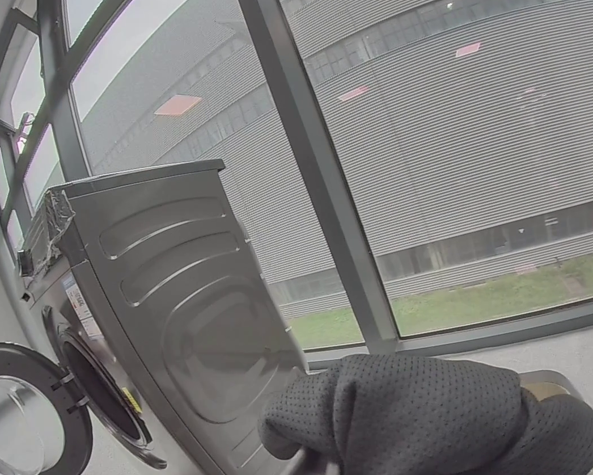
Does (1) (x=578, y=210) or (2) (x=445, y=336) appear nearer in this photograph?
(1) (x=578, y=210)

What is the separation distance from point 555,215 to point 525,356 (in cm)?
45.8

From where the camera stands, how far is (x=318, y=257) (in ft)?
3.54

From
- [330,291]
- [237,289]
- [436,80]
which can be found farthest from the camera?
[330,291]

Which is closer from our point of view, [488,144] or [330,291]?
[488,144]

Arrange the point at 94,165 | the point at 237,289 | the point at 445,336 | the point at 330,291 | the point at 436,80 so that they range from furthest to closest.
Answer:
the point at 94,165
the point at 330,291
the point at 445,336
the point at 436,80
the point at 237,289

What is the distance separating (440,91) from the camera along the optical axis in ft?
2.47

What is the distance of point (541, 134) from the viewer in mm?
651

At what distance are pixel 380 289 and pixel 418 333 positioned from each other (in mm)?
238

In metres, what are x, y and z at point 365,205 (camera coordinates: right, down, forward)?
(0.226, -0.108, 0.962)

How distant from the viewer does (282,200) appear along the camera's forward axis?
3.517 ft

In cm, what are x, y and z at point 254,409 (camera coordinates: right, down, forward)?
(-10.0, 36.1, 57.2)

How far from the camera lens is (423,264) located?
92.8cm

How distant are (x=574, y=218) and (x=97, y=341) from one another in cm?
122.0

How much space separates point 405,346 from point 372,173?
63.1cm

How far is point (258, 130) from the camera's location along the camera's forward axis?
40.48 inches

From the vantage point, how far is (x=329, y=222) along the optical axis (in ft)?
2.92

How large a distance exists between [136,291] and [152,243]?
9.3cm

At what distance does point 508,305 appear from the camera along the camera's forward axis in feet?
2.71

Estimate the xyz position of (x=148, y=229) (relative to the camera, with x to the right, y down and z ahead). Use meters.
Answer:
(-0.264, -0.017, 0.511)

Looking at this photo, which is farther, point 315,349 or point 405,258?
point 315,349

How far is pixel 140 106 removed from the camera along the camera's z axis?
4.137 feet

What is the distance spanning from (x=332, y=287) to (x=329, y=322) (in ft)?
0.55
